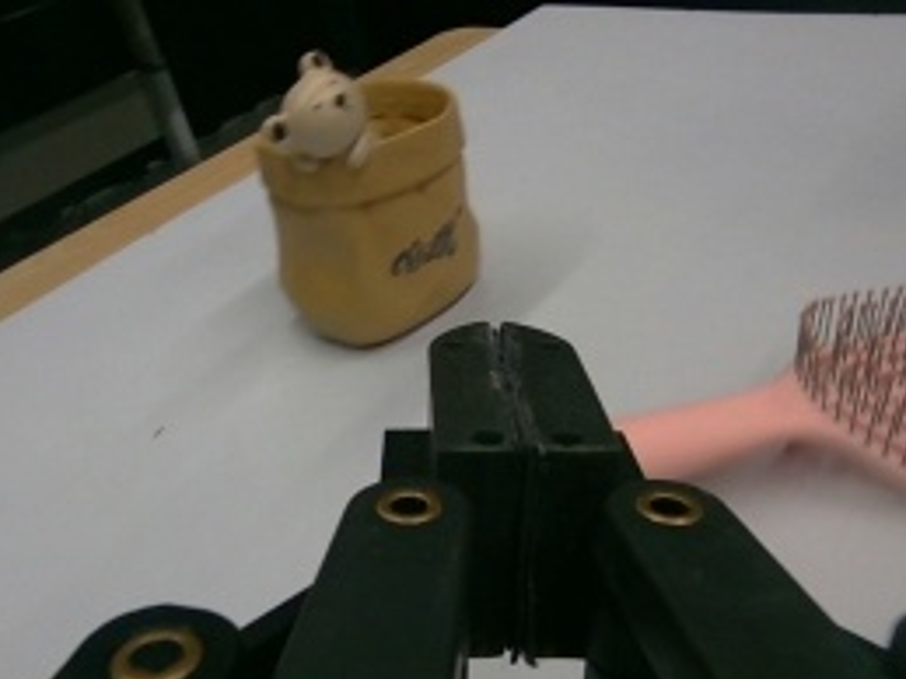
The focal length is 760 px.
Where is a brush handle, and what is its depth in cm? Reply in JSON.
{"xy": [694, 439], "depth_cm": 21.1}
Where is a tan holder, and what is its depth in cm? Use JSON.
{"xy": [376, 222], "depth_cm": 26.9}
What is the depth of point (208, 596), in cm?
22.4
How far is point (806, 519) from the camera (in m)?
0.214
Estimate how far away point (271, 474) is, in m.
0.259
